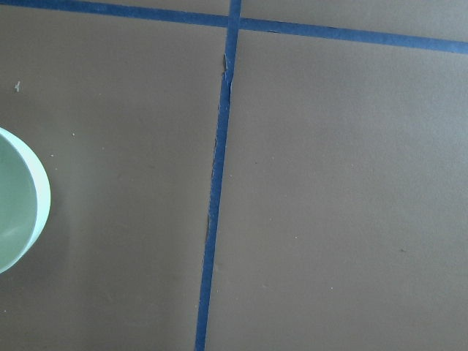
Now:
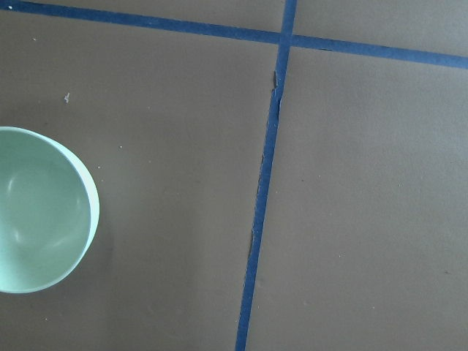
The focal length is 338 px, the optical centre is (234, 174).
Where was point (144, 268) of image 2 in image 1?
[101, 256]
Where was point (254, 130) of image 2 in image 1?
[206, 114]
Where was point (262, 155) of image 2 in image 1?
[215, 139]
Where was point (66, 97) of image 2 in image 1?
[16, 86]
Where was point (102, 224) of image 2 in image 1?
[57, 213]
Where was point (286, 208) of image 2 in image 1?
[241, 191]
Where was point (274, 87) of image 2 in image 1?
[224, 70]
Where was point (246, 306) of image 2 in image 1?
[205, 290]
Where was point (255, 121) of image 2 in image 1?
[207, 104]
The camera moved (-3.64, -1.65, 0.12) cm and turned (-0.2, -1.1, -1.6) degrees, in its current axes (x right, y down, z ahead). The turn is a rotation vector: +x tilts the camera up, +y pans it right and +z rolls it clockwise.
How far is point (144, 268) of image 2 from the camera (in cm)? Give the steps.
Match in image 1: (101, 256)
Lens distortion: small
With the camera's turn undone = (101, 256) rotated by (0.2, 1.1, 1.6) degrees = (106, 251)
Disparity in x = 106 - 144 = -38 px
Pixels from centre = 106 - 234 = -128 px
Depth = (focal length · move right - pixels from centre · move ahead) / disparity = (338 · (-3.64) - (-128) · 0.12) / (-38) = (-1230.32 - (-15.36)) / (-38) = -1214.96 / (-38) = 32.0 cm
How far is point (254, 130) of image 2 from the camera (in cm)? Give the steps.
Match in image 1: (206, 114)
Lens distortion: small
With the camera's turn undone = (206, 114) rotated by (0.2, 1.1, 1.6) degrees = (214, 112)
Disparity in x = 214 - 254 = -40 px
Pixels from centre = 214 - 234 = -20 px
Depth = (focal length · move right - pixels from centre · move ahead) / disparity = (338 · (-3.64) - (-20) · 0.12) / (-40) = (-1230.32 - (-2.4)) / (-40) = -1227.92 / (-40) = 30.7 cm
